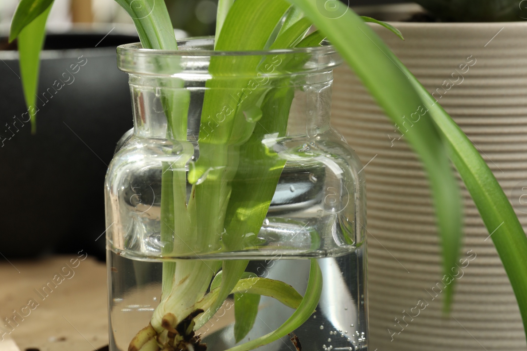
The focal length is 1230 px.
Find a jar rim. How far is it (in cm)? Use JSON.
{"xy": [207, 52], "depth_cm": 41.2}
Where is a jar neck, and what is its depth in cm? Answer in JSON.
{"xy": [266, 115], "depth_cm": 42.5}
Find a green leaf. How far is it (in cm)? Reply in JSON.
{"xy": [389, 100], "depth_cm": 34.6}
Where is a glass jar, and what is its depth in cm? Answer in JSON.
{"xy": [235, 260], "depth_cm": 41.9}
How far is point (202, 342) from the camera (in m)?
0.42
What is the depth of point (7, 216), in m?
0.61
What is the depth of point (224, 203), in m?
0.42
